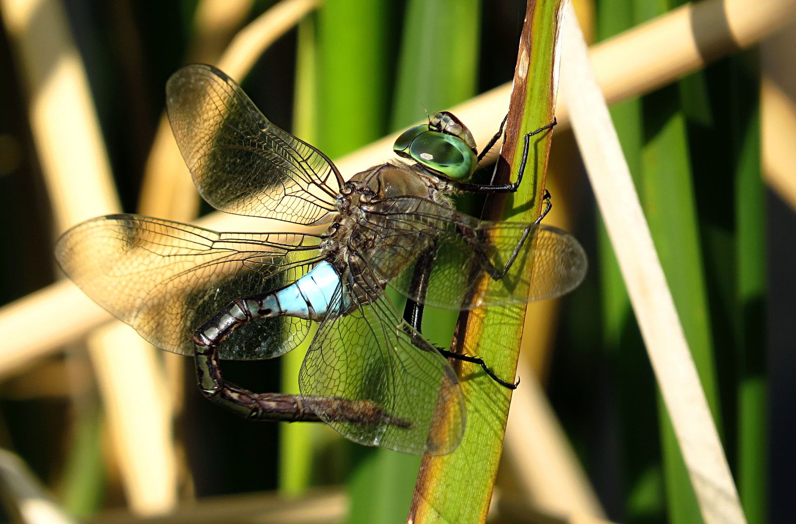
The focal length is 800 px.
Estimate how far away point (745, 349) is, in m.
0.109
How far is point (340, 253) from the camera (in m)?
0.106
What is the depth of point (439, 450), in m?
0.077
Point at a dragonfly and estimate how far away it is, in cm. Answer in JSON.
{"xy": [318, 267], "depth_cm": 10.8}
